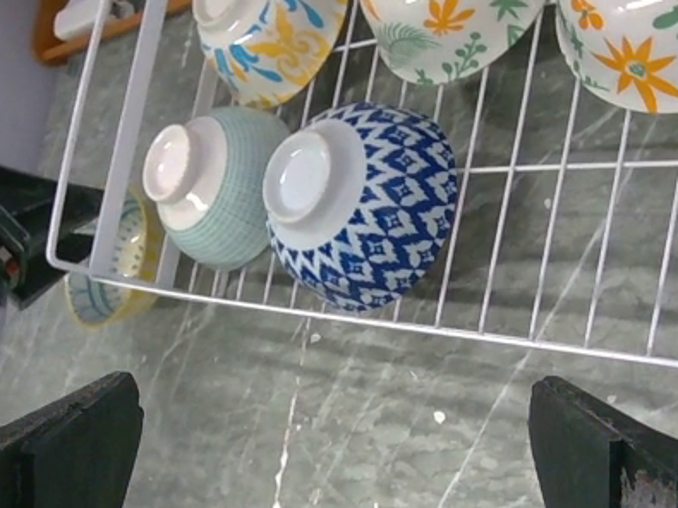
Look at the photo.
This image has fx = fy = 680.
<question>Sorting the image centre and the dish rack @ [581, 270] by x descending, which comes first, the object or the centre?</question>
<answer>The object</answer>
<question>If arms enter from the left and right edges of the photo and the nearer arm always does the grasp, should the left arm take the blue patterned bowl @ [203, 163]?</question>
<answer>Yes</answer>
